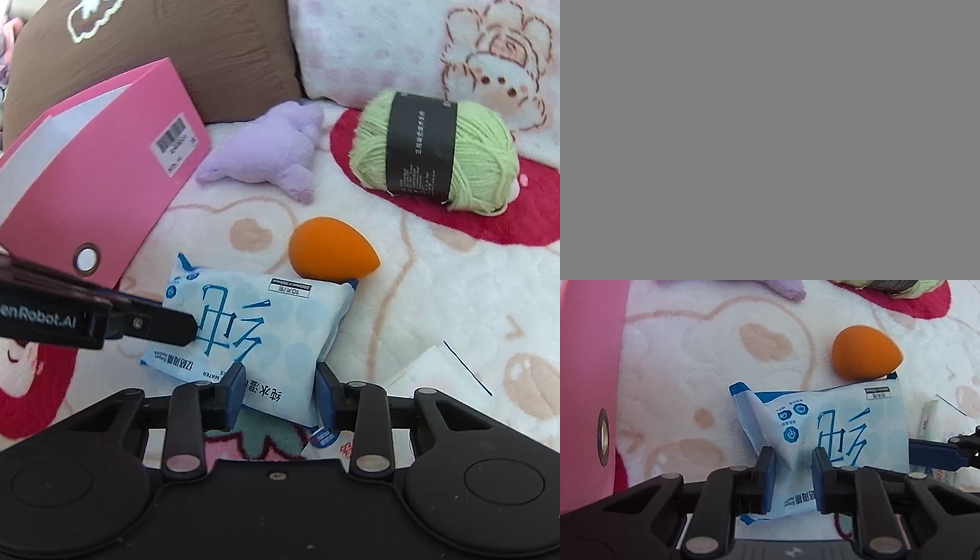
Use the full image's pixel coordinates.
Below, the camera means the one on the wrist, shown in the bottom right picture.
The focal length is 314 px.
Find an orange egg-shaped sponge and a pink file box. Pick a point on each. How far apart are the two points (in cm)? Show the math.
Orange egg-shaped sponge: at (866, 354), depth ≈ 19.6 cm
Pink file box: at (592, 331), depth ≈ 9.9 cm
Offset across the image ≈ 12.3 cm
Depth offset = 19.6 − 9.9 = 9.7 cm
Distance = √(offset across the image² + depth offset²) = √(12.3² + 9.7²) = 15.7 cm
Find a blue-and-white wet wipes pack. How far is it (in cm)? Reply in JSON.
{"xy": [831, 425], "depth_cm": 16.7}
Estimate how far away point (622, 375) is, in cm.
16.9
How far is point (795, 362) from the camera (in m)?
0.215
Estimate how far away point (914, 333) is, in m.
0.275
